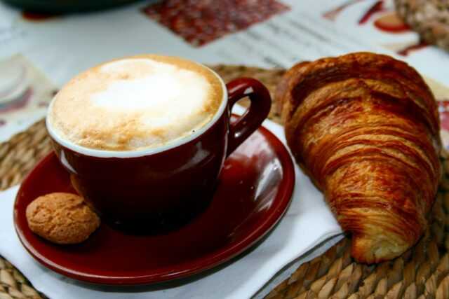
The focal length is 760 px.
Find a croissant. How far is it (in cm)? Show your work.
Location: (365, 145)
Edge pixels: (332, 59), (405, 250)
Apparent span = sqrt((405 - 332)^2 + (250 - 59)^2) = 204 px
Actual span ≈ 10.9 cm
Depth = focal length * actual span / apparent span = 760 * 10.9 / 204 = 40.6 cm
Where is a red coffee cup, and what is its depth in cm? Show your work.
Location: (165, 167)
Edge pixels: (87, 201), (268, 113)
Apparent span = sqrt((268 - 87)^2 + (201 - 113)^2) = 201 px
Actual span ≈ 10.2 cm
Depth = focal length * actual span / apparent span = 760 * 10.2 / 201 = 38.6 cm
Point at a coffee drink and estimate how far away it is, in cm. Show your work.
Location: (135, 103)
Edge pixels: (47, 120), (222, 89)
Apparent span = sqrt((222 - 47)^2 + (120 - 89)^2) = 178 px
Actual span ≈ 9.0 cm
Depth = focal length * actual span / apparent span = 760 * 9.0 / 178 = 38.4 cm
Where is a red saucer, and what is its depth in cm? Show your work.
Location: (180, 247)
Edge pixels: (31, 253), (290, 195)
Apparent span = sqrt((290 - 31)^2 + (253 - 195)^2) = 265 px
Actual span ≈ 14.0 cm
Depth = focal length * actual span / apparent span = 760 * 14.0 / 265 = 40.2 cm
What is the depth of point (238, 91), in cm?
40.6
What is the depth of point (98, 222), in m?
0.411
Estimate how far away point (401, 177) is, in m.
0.384
